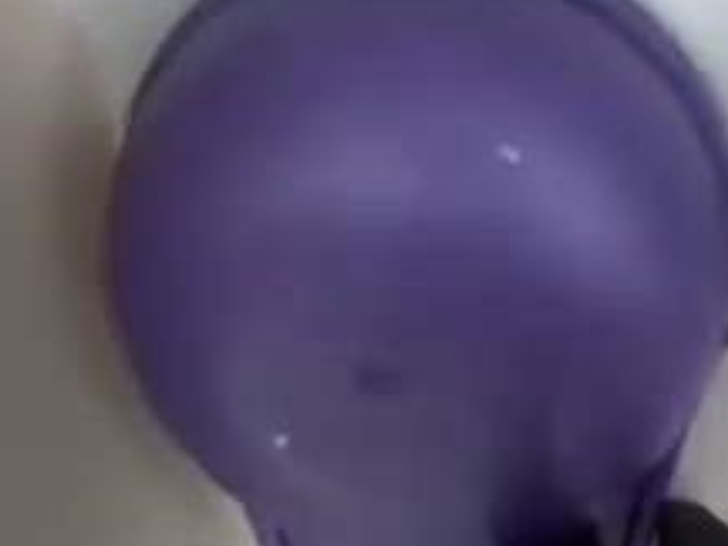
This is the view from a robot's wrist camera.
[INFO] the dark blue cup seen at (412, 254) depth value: 84mm.
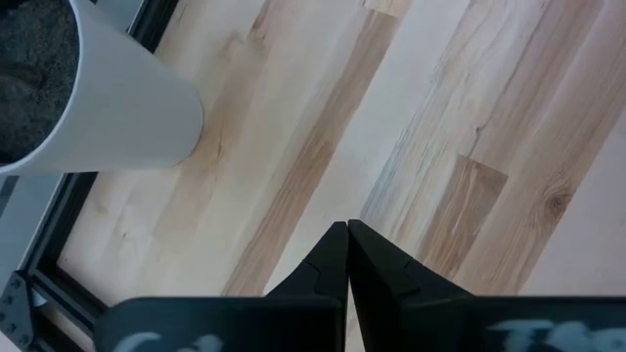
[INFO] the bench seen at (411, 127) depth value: 259mm.
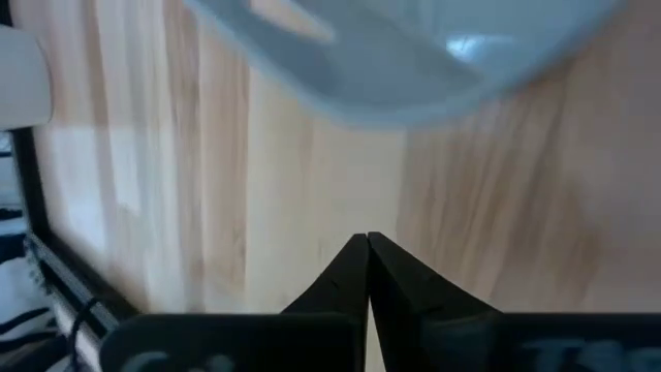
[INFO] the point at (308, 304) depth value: 61mm.
